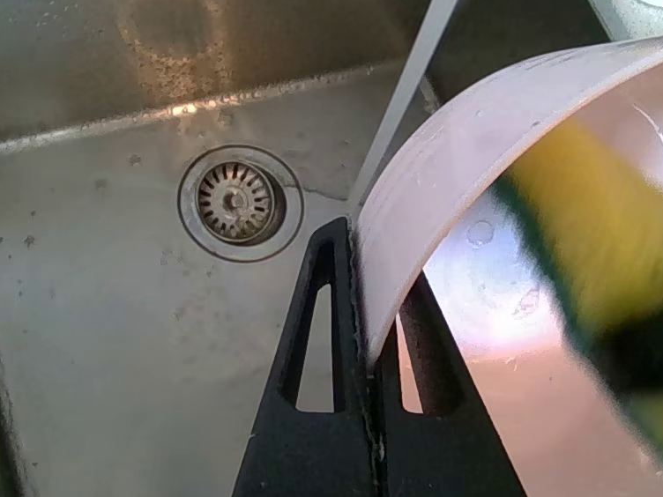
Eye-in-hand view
The photo places the spot at x=45, y=298 at a depth of 18.2 inches.
The sink at x=101, y=311 is at a depth of 18.5 inches.
From where the picture was taken, the spot at x=316, y=100 is about 22.9 inches away.
